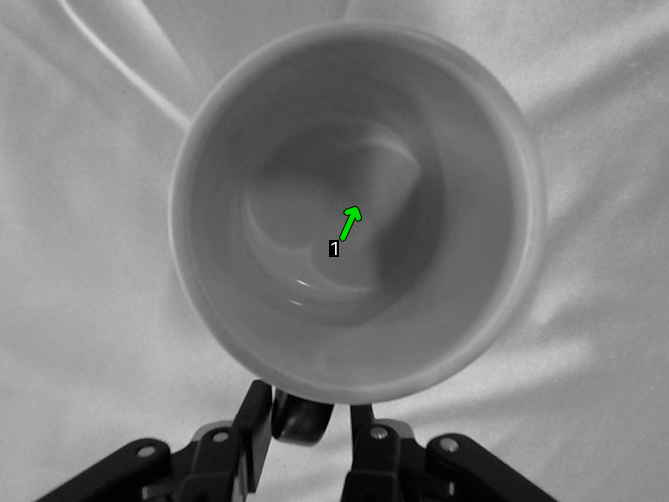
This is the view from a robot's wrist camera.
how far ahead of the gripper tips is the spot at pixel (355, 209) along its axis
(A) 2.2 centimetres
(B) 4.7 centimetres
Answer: (A) 2.2 centimetres
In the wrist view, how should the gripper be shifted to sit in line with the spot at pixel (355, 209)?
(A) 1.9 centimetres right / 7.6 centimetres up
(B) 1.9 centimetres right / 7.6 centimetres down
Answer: (A) 1.9 centimetres right / 7.6 centimetres up
